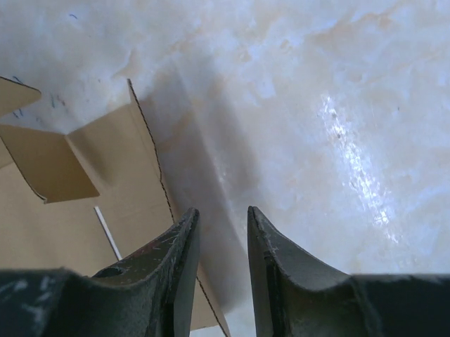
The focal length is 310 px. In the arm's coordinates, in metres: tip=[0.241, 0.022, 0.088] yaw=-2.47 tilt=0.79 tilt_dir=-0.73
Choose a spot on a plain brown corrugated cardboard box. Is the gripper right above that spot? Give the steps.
Plain brown corrugated cardboard box: pixel (0, 231)
Going straight down, the gripper lands at: (242, 189)
Gap right in the picture ≈ -0.207 m
Gap up in the picture ≈ -0.044 m
Picture right, in the arm's axes = (cos(yaw), sin(yaw)) = (cos(-2.47), sin(-2.47)) = (-0.783, -0.622)
Picture up, in the arm's axes = (-sin(yaw), cos(yaw)) = (0.622, -0.783)
Move = gap right × picture right + gap up × picture up = -0.207 × (-0.783, -0.622) + (-0.044) × (0.622, -0.783) = (0.135, 0.163) m
Target = tip + move = (0.241, 0.022) + (0.135, 0.163) = (0.376, 0.185) m
Distance to move = √(0.135² + 0.163²) = 0.212 m
Lined up (within 0.02 m)? 0.212 ≥ 0.02, so no
